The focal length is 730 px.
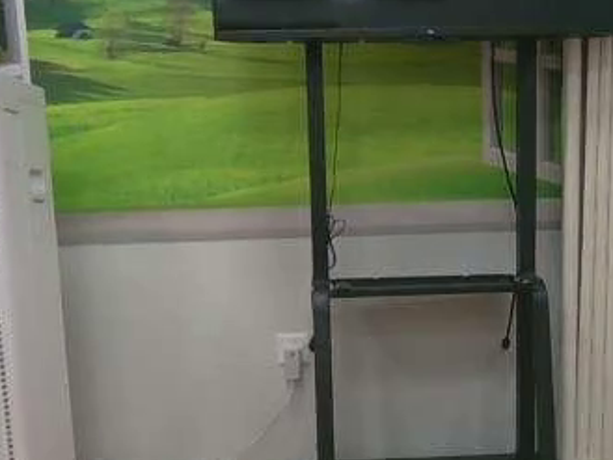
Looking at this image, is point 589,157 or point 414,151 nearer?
point 589,157

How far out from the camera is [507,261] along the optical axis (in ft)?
6.290

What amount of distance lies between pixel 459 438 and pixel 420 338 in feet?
1.007

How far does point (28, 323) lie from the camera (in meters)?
1.555

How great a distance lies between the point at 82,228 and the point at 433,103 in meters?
0.976

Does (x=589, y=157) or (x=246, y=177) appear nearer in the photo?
(x=589, y=157)

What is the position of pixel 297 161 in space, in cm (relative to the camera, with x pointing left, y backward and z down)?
(2.1, -194.3, -17.6)

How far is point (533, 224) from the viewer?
178.9 centimetres

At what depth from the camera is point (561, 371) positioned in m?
1.800

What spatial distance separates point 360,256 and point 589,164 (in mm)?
620

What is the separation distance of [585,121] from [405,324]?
2.249ft

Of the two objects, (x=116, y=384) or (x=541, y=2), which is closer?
(x=541, y=2)

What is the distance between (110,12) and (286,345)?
96.3 centimetres

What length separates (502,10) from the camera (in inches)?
65.04

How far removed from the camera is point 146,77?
195.9 centimetres

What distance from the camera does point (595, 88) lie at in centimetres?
174.1

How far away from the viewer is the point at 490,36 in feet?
5.470

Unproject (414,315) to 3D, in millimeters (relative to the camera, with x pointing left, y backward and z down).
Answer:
(-292, -1939, 231)

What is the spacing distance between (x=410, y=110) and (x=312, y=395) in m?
0.803

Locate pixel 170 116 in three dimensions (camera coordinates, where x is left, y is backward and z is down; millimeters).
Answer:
(347, -1960, -288)

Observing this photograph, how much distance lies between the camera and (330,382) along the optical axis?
1.683 meters
